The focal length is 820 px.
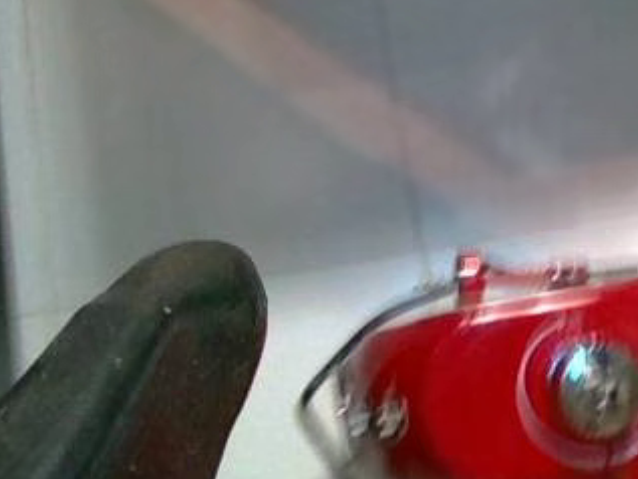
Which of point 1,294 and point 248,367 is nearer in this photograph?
point 248,367

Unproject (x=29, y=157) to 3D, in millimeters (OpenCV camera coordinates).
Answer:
(-225, -65, 690)

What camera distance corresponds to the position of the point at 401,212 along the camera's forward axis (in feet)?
2.189

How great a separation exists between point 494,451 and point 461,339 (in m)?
0.056

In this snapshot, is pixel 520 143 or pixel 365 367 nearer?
pixel 365 367

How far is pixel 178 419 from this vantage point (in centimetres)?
7.8

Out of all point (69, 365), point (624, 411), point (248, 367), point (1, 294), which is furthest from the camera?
point (1, 294)

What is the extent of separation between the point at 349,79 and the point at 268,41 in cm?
7.3

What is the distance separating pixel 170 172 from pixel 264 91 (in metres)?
0.099

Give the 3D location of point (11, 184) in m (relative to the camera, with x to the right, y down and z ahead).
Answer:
(-0.237, -0.045, 0.688)

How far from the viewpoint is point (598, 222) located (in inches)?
26.73

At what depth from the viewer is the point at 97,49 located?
0.697 m

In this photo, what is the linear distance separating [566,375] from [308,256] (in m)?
0.302

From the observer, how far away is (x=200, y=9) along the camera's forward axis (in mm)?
695

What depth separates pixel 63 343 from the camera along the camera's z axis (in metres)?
0.076

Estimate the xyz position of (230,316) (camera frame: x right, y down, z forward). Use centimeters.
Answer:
(-0.9, 0.8, 9.2)

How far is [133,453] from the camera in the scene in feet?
0.229

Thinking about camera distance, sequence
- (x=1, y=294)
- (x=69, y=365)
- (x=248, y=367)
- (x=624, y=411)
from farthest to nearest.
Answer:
(x=1, y=294) → (x=624, y=411) → (x=248, y=367) → (x=69, y=365)

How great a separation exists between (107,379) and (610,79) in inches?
27.68

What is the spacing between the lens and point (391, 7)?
0.691 m

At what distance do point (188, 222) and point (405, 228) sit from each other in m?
0.171

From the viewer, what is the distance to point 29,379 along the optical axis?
7.2 centimetres

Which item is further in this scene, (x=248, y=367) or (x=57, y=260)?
(x=57, y=260)
